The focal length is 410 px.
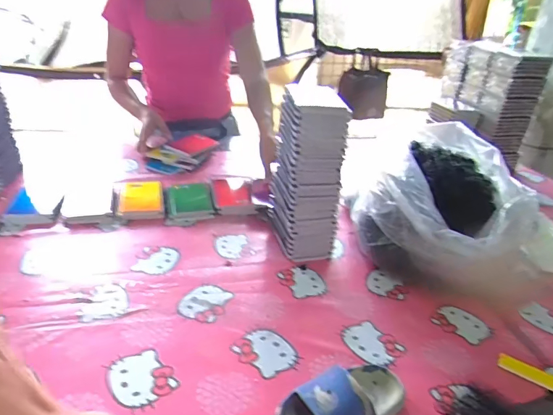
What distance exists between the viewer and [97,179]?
167.3 centimetres

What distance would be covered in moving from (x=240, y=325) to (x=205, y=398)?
0.127m

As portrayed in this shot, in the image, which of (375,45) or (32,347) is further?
(375,45)

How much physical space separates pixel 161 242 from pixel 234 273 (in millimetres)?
162

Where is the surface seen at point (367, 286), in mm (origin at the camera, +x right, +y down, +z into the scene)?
(159, 137, 705)

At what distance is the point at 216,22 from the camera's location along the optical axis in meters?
1.228

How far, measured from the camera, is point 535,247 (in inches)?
33.57

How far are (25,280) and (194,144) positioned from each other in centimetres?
61.4

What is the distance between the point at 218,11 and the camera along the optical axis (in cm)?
121.0

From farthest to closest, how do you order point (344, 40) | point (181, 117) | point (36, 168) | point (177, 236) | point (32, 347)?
point (344, 40)
point (36, 168)
point (181, 117)
point (177, 236)
point (32, 347)

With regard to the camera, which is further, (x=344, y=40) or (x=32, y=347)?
(x=344, y=40)

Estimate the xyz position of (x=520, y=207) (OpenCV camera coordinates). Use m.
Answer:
(0.412, 0.001, 0.687)

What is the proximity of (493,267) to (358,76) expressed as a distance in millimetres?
1549

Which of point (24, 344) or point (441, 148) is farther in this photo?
point (441, 148)

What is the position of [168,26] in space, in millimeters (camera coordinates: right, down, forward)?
(-327, -548, 1228)

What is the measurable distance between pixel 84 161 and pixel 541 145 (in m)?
2.339

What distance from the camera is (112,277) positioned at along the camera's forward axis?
665 mm

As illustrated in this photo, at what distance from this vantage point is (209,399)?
488 millimetres

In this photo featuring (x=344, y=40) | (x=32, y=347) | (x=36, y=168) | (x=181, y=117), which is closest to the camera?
(x=32, y=347)

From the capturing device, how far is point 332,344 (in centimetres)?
58.8

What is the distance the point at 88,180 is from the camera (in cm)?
166.8

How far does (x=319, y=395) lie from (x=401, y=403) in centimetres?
11.7

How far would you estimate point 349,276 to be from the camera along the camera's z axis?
73.9 centimetres
